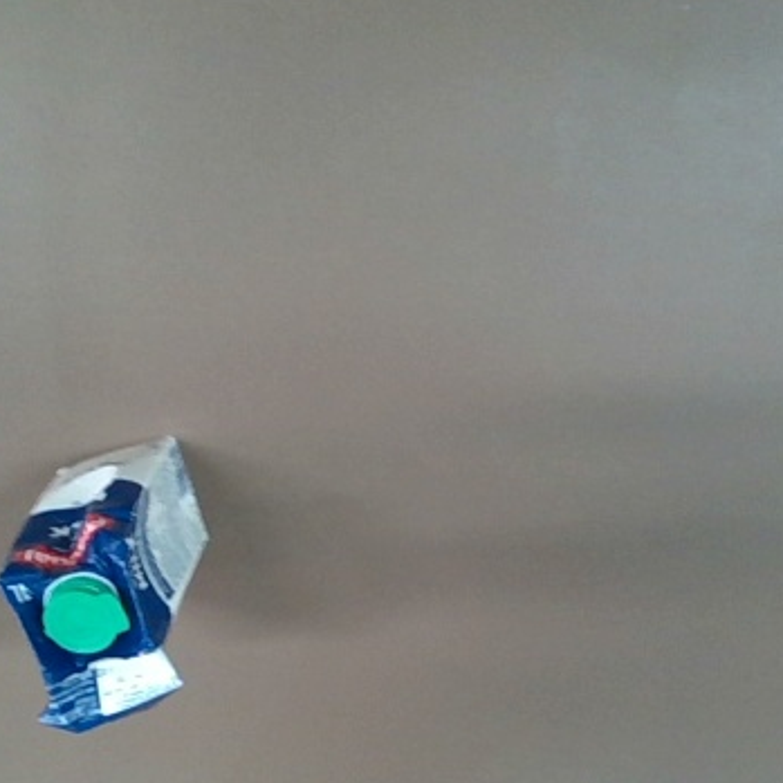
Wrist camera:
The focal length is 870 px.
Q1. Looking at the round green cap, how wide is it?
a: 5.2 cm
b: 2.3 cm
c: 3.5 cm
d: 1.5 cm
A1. c

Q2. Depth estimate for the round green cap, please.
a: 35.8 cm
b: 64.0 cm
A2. a

